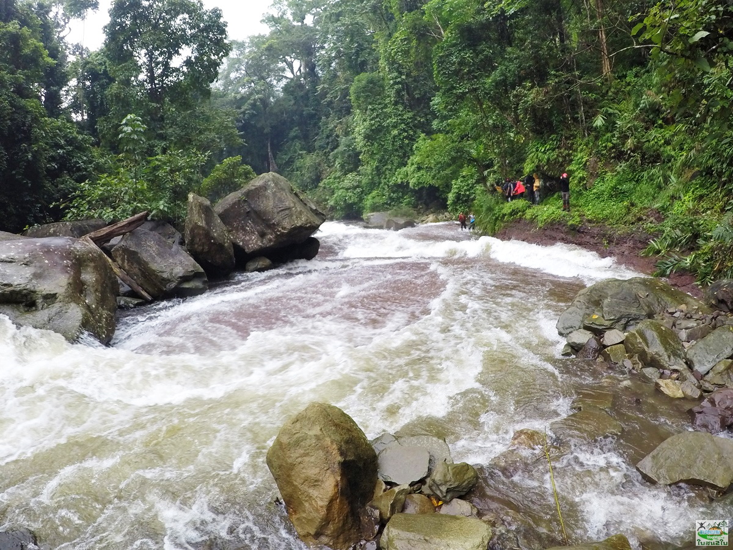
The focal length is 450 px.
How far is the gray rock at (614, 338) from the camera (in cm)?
628.9
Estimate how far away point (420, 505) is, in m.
3.670
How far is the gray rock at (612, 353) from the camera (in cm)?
606.2
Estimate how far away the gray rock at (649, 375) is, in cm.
557.0
